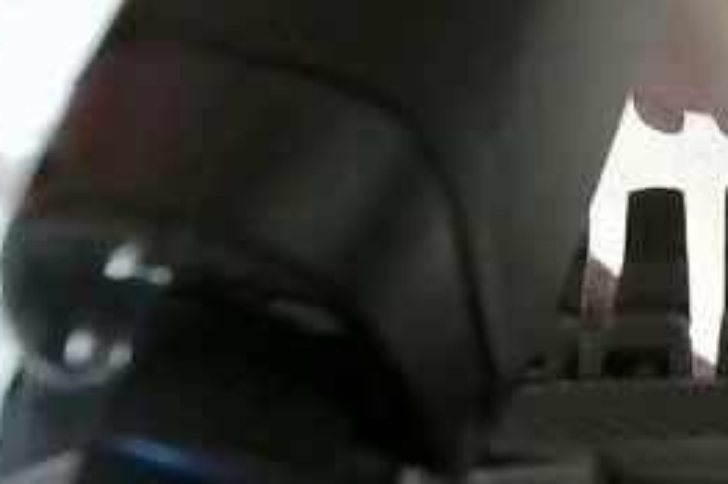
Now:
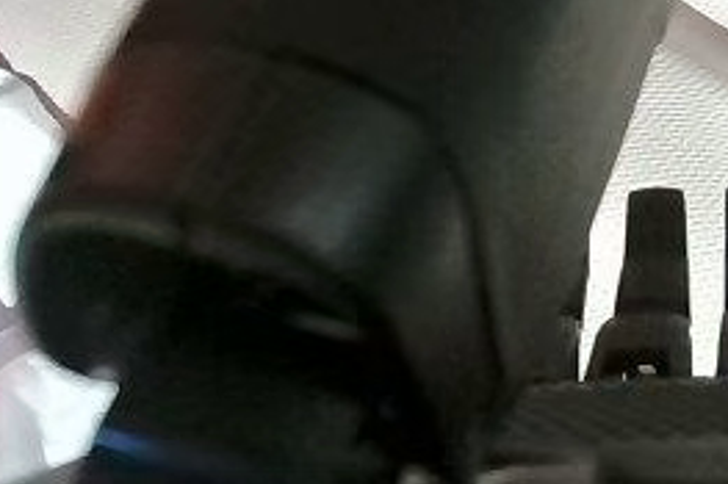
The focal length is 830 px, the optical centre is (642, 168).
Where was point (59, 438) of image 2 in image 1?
out of view
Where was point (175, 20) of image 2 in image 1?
on the gripper
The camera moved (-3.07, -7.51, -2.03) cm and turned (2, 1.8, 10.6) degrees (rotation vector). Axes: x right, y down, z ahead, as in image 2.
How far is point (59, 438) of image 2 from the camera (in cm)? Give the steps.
In image 1: out of view, so can't triangulate
Depth ~ 30.4 cm
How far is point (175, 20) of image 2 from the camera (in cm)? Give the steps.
In image 1: it moves with the camera, so can't triangulate
Depth ~ 5.7 cm
